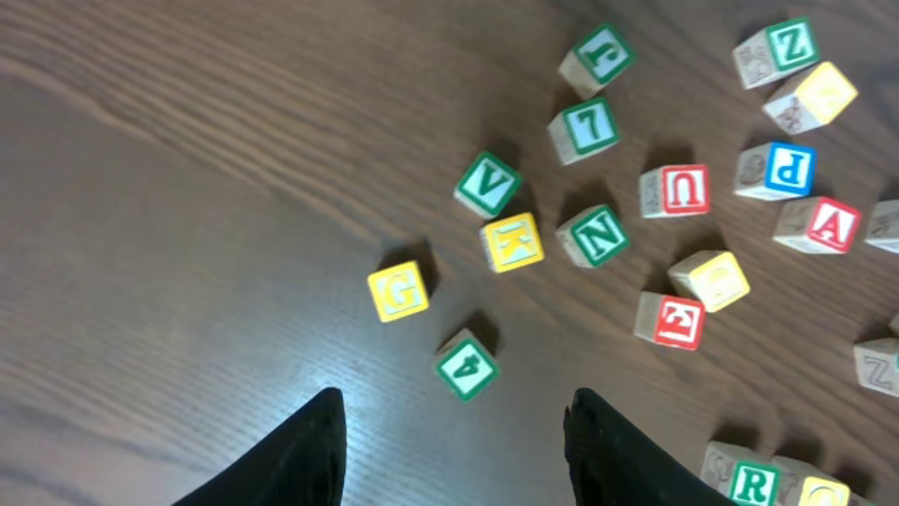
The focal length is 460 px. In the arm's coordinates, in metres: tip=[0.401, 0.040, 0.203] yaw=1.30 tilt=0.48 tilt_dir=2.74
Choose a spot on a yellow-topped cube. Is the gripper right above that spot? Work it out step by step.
Yellow-topped cube: at (510, 238)
Where the gripper would land: (429, 311)
Gap right in the picture ≈ 0.048 m
Gap up in the picture ≈ 0.048 m
Picture right, in the arm's axes = (cos(yaw), sin(yaw)) = (cos(1.30), sin(1.30)) = (0.267, 0.964)
Picture up, in the arm's axes = (-sin(yaw), cos(yaw)) = (-0.964, 0.267)
Move = gap right × picture right + gap up × picture up = 0.048 × (0.267, 0.964) + 0.048 × (-0.964, 0.267) = (-0.033, 0.059) m
Target = tip + move = (0.401, 0.040) + (-0.033, 0.059) = (0.368, 0.099) m
Length of the move = √((-0.033)² + 0.059²) = 0.068 m
Lined up (within 0.02 m)? 0.068 ≥ 0.02, so no
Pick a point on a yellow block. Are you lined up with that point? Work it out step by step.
Yellow block: at (395, 283)
Where the gripper would land: (429, 311)
Gap right in the picture ≈ -0.021 m
Gap up in the picture ≈ 0.019 m
Picture right, in the arm's axes = (cos(yaw), sin(yaw)) = (cos(1.30), sin(1.30)) = (0.267, 0.964)
Picture up, in the arm's axes = (-sin(yaw), cos(yaw)) = (-0.964, 0.267)
Move = gap right × picture right + gap up × picture up = -0.021 × (0.267, 0.964) + 0.019 × (-0.964, 0.267) = (-0.024, -0.015) m
Target = tip + move = (0.401, 0.040) + (-0.024, -0.015) = (0.377, 0.025) m
Length of the move = √((-0.024)² + (-0.015)²) = 0.028 m
Lined up (within 0.02 m)? 0.028 ≥ 0.02, so no
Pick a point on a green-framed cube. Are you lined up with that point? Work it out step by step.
Green-framed cube: at (488, 184)
Where the gripper would land: (429, 311)
Gap right in the picture ≈ 0.034 m
Gap up in the picture ≈ 0.079 m
Picture right, in the arm's axes = (cos(yaw), sin(yaw)) = (cos(1.30), sin(1.30)) = (0.267, 0.964)
Picture up, in the arm's axes = (-sin(yaw), cos(yaw)) = (-0.964, 0.267)
Move = gap right × picture right + gap up × picture up = 0.034 × (0.267, 0.964) + 0.079 × (-0.964, 0.267) = (-0.067, 0.054) m
Target = tip + move = (0.401, 0.040) + (-0.067, 0.054) = (0.334, 0.094) m
Length of the move = √((-0.067)² + 0.054²) = 0.086 m
Lined up (within 0.02 m)? 0.086 ≥ 0.02, so no
